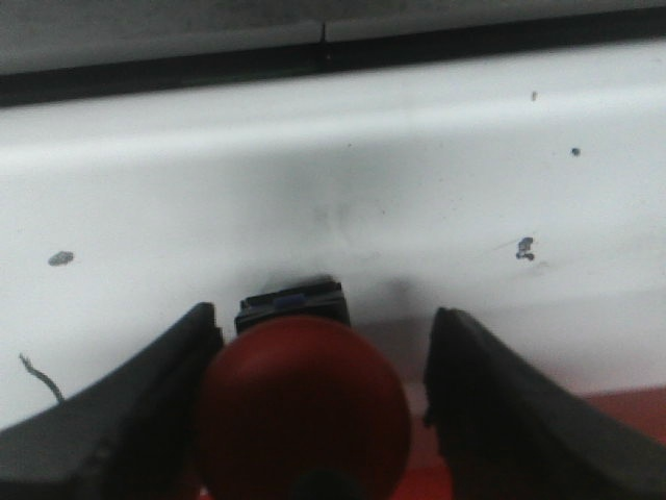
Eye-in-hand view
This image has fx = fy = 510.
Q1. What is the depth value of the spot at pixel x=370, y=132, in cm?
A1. 16.8 cm

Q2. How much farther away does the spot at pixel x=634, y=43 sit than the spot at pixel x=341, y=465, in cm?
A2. 8.3 cm

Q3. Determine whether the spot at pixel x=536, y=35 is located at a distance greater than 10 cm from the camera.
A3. Yes

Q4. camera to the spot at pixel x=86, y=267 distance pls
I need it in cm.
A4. 16.3 cm

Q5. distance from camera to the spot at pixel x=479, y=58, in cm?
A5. 17.0 cm

